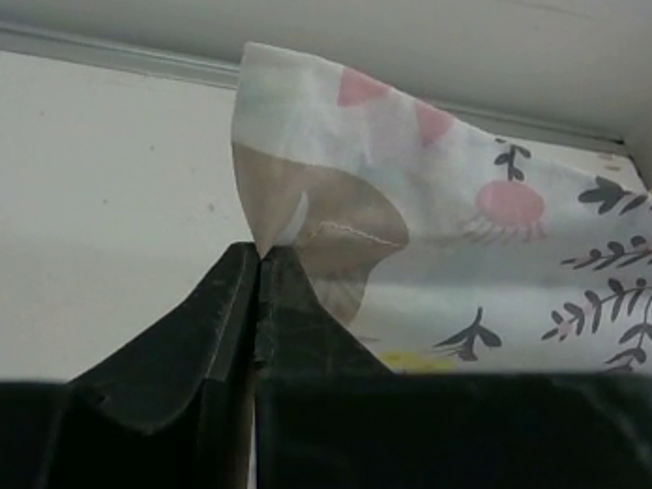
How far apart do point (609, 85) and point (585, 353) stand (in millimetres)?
929

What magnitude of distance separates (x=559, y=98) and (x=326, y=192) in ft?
3.10

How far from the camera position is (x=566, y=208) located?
0.16 metres

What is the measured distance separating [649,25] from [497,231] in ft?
2.94

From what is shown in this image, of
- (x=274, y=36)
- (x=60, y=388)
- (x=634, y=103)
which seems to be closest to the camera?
(x=60, y=388)

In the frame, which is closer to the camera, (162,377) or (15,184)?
(162,377)

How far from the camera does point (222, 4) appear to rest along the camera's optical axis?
2.530 feet

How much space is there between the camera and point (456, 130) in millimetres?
146

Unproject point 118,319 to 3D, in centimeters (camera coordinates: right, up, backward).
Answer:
(-15.9, -5.7, -56.1)

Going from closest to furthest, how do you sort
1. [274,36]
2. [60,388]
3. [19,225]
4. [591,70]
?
[60,388] → [19,225] → [274,36] → [591,70]

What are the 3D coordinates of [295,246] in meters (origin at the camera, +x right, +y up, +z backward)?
(-0.006, 0.000, -0.146)

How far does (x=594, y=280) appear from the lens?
171mm

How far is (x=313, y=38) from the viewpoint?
835mm

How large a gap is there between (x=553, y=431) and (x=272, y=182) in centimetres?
11.0

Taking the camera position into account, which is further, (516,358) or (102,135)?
(102,135)

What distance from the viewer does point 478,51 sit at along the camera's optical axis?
90.4cm

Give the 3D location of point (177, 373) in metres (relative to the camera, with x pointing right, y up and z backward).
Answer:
(-0.017, -0.014, -0.082)

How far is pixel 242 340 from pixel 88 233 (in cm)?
52.3

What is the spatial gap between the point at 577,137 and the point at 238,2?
1.705 feet

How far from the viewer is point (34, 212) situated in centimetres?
57.7

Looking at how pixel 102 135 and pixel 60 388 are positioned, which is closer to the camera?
pixel 60 388

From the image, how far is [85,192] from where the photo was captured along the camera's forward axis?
60.8 cm

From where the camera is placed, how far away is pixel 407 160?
14.5 centimetres
